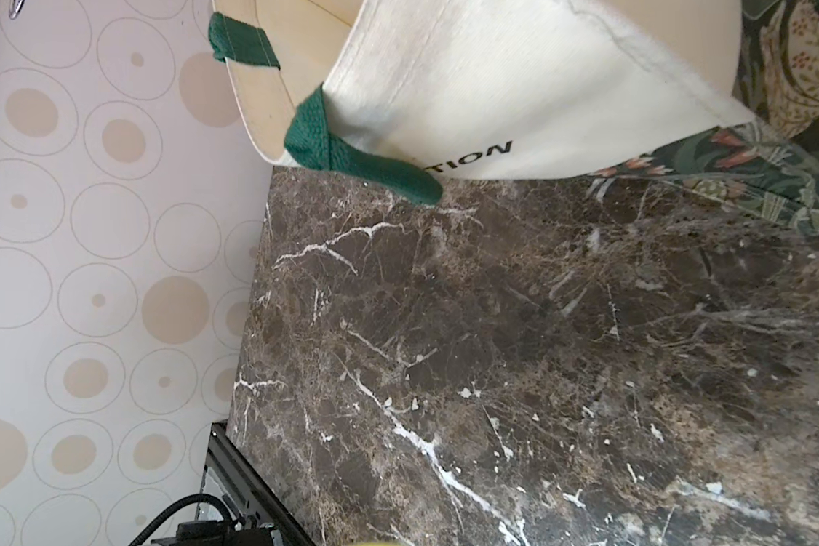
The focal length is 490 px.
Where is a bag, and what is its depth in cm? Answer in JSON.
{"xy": [467, 24], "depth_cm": 15.4}
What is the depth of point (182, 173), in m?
0.771
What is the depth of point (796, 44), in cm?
20.8
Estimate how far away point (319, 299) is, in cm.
61.1
